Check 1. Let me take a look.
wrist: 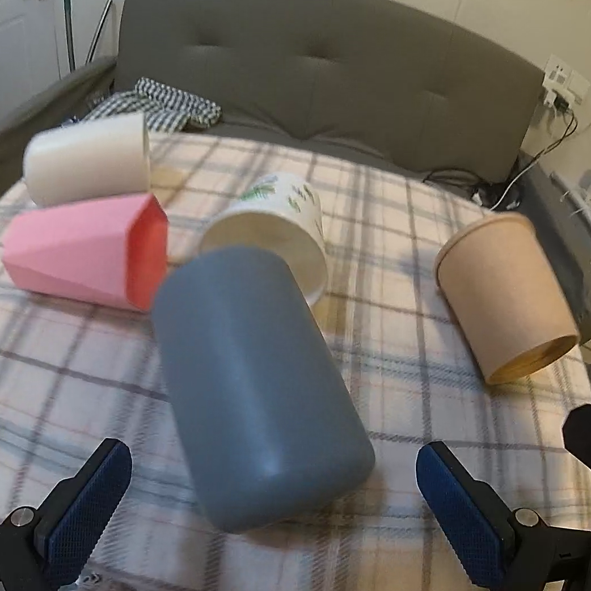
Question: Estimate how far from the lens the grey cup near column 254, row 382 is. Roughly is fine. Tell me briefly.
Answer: 114 millimetres.

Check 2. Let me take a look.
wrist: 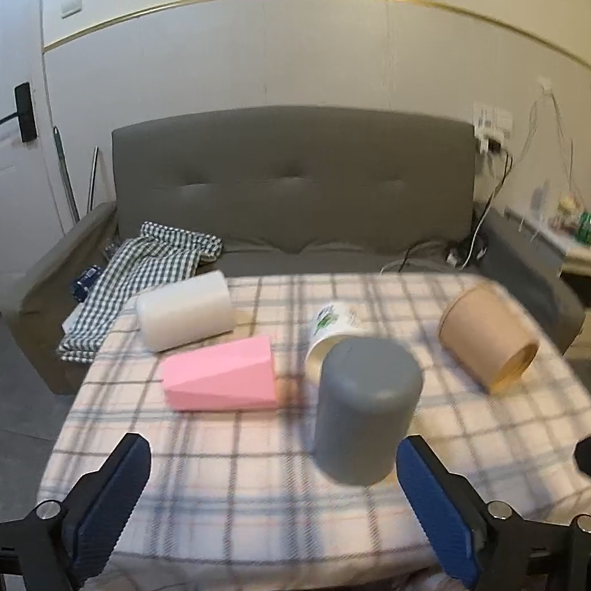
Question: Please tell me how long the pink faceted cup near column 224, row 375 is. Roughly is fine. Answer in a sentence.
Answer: I make the pink faceted cup near column 224, row 375 about 97 millimetres.

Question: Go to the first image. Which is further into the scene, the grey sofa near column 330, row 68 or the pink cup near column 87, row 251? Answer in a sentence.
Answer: The farther one is the grey sofa.

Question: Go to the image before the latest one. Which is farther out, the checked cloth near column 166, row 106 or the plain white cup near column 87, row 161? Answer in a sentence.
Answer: The checked cloth is further.

